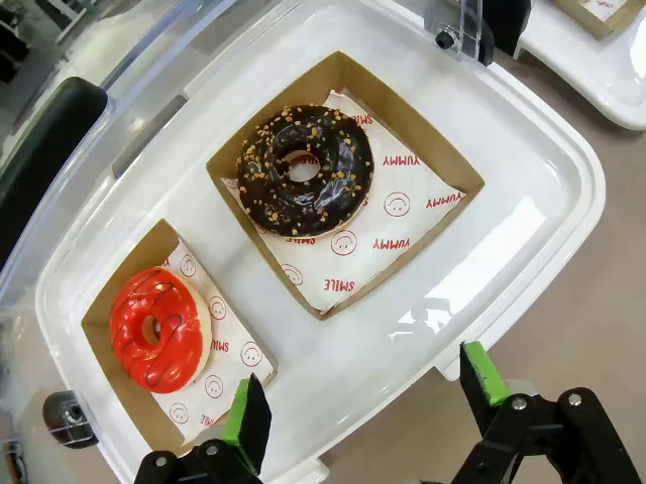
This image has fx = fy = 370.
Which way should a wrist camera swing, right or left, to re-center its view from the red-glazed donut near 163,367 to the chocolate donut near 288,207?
Right.
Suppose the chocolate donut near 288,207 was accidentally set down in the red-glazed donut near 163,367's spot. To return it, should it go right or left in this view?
Right.
